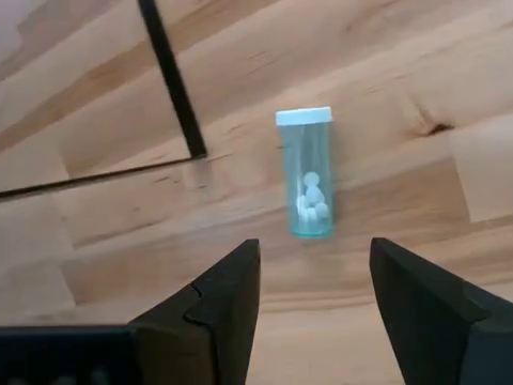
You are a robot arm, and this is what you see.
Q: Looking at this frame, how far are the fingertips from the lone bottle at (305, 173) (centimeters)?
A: 8
